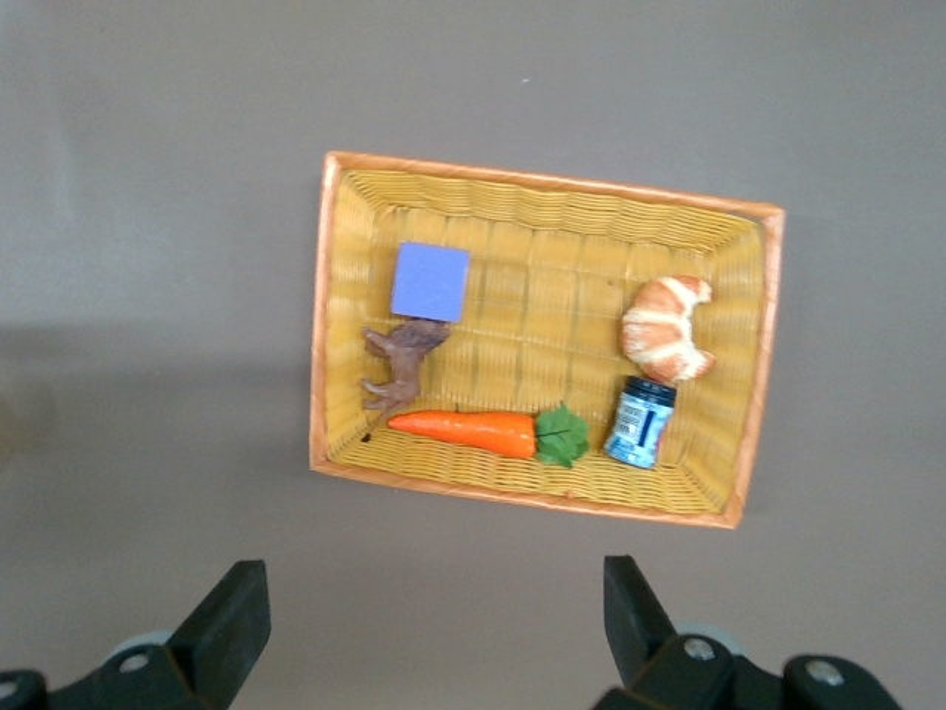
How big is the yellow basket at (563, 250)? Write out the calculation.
Actual span ≈ 39.9 cm
Edges: (316, 315), (769, 367)
Span in pixels = √((769 - 316)² + (367 - 315)²) = 456 px
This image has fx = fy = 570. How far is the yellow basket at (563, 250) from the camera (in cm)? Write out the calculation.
Distance from the camera = focal length × actual span / span in pixels = 570 × 39.9 / 456 = 49.9 cm
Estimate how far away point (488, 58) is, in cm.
53.3
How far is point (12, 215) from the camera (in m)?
0.564
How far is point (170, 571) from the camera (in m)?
0.597
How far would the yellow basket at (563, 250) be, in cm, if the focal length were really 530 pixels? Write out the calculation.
Distance from the camera = focal length × actual span / span in pixels = 530 × 39.9 / 456 = 46.4 cm
